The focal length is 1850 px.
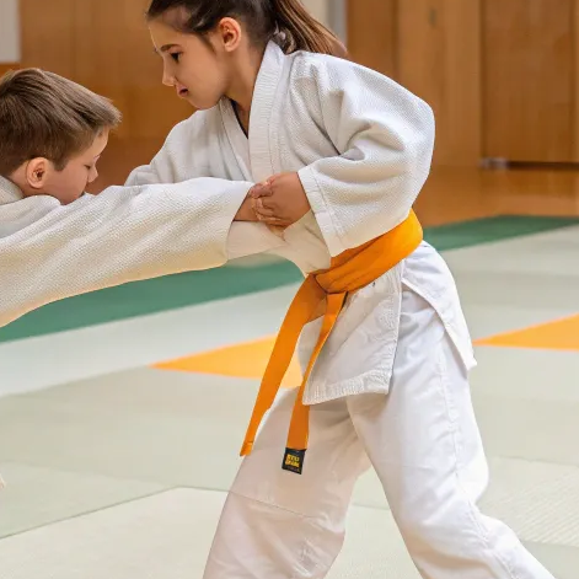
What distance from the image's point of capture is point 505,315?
7.18 m

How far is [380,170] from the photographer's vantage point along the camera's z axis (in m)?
2.62

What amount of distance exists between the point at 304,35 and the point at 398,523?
744 mm

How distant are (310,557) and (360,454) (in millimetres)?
181

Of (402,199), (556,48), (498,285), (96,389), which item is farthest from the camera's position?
(556,48)

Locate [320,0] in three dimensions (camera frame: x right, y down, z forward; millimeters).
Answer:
(242, -2289, 14671)

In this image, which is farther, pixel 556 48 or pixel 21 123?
pixel 556 48

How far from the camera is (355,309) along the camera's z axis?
2.77 meters

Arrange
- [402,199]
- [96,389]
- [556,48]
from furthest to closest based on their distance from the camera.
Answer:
1. [556,48]
2. [96,389]
3. [402,199]

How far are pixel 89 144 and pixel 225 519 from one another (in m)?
0.63

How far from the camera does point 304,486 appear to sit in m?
2.89

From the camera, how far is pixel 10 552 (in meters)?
3.82

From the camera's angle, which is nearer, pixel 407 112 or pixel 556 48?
pixel 407 112

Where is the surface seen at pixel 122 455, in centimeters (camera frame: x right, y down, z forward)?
(-43, 43, 476)

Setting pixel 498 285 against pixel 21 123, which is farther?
pixel 498 285

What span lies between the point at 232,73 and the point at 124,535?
1.47 meters

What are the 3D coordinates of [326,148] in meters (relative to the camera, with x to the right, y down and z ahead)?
(0.05, -0.21, 2.74)

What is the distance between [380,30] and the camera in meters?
14.6

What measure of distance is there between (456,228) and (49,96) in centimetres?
753

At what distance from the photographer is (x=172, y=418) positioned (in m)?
5.25

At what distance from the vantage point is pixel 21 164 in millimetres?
2820

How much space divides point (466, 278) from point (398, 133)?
5633mm

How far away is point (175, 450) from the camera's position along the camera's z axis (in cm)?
483
